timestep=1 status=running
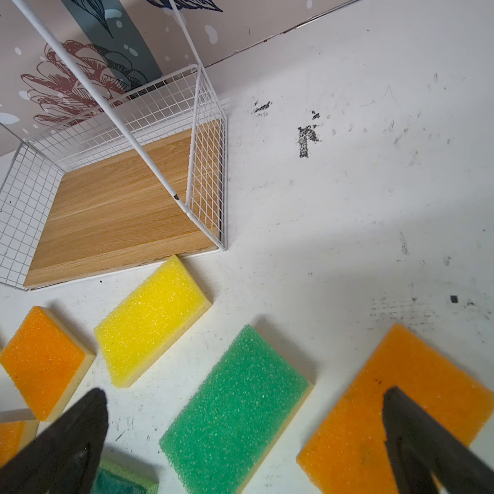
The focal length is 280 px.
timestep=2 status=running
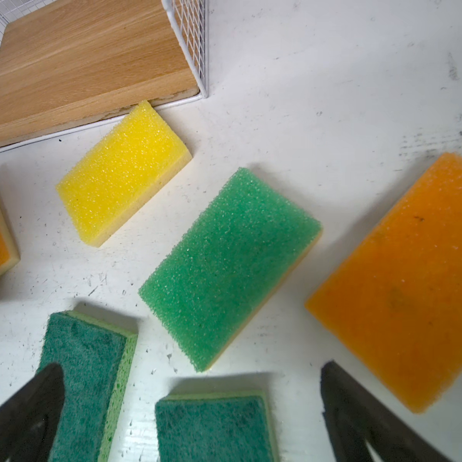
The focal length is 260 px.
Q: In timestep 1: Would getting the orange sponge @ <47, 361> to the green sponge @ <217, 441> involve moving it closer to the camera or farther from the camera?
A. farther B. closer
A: B.
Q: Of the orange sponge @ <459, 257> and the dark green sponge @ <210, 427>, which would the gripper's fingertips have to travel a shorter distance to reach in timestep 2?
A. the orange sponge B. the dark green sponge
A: B.
